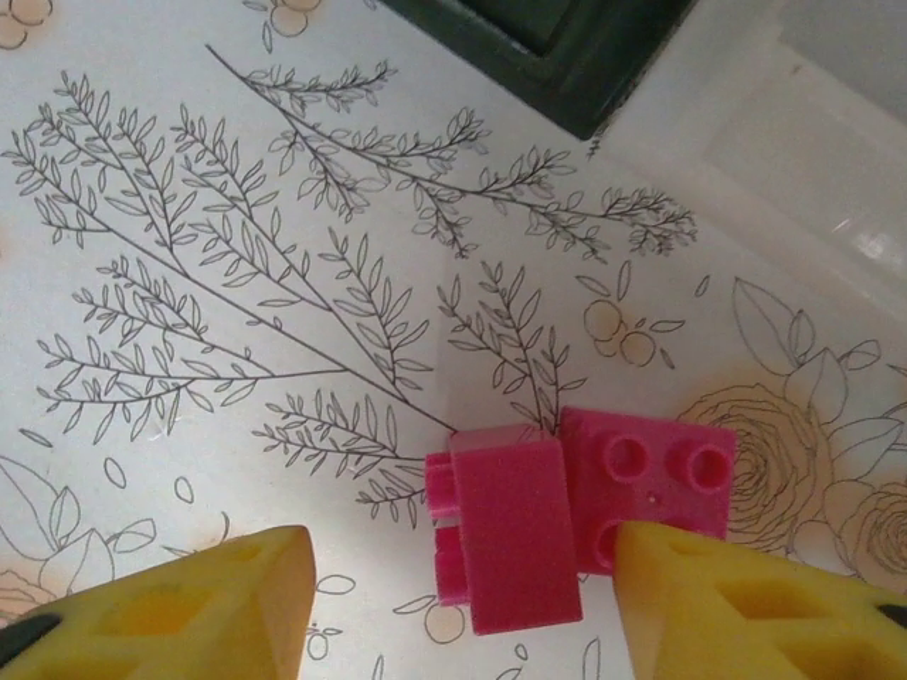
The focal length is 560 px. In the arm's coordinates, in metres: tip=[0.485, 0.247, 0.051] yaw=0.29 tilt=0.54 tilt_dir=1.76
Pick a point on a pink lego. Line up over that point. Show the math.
Pink lego: pixel (505, 560)
Going straight down, the gripper lands at: (464, 549)
Error right in the picture ~ 0.007 m
Error up in the picture ~ -0.002 m
Picture right, in the arm's axes = (cos(yaw), sin(yaw)) = (cos(0.29), sin(0.29)) = (0.958, 0.286)
Picture up, in the arm's axes = (-sin(yaw), cos(yaw)) = (-0.286, 0.958)
Move = error right * picture right + error up * picture up = 0.007 * (0.958, 0.286) + (-0.002) * (-0.286, 0.958) = (0.007, 0.000) m
Goal = tip + move = (0.485, 0.247) + (0.007, 0.000) = (0.492, 0.247) m
Length of the move = sqrt(0.007**2 + 0.000**2) = 0.007 m
Lined up to begin with (within 0.02 m)? 0.007 < 0.02, so yes
